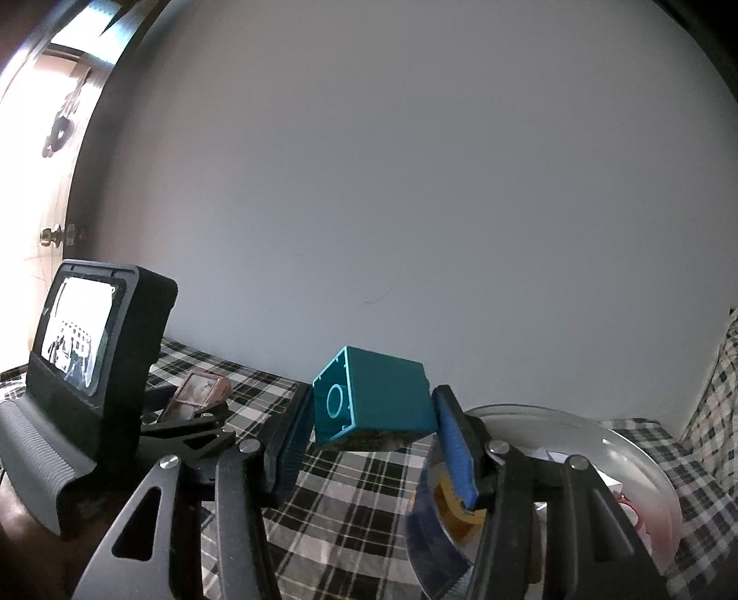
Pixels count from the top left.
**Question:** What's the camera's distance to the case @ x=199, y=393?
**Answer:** 7.5 in

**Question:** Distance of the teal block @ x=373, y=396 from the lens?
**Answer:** 3.6 in

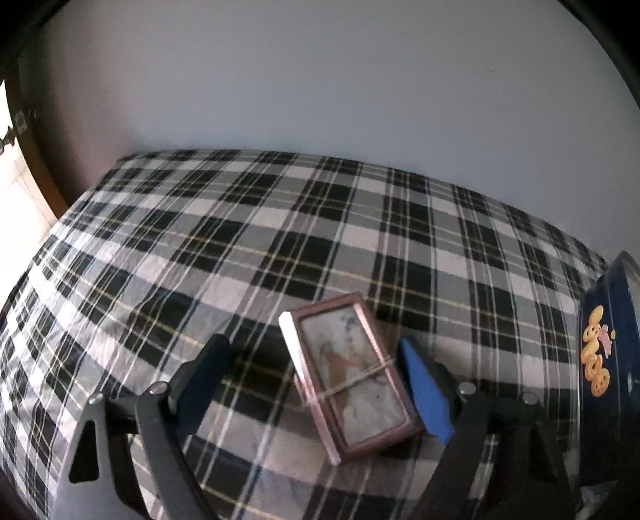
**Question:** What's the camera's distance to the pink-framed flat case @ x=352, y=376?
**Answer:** 3.6 in

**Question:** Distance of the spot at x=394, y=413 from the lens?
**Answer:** 3.3 in

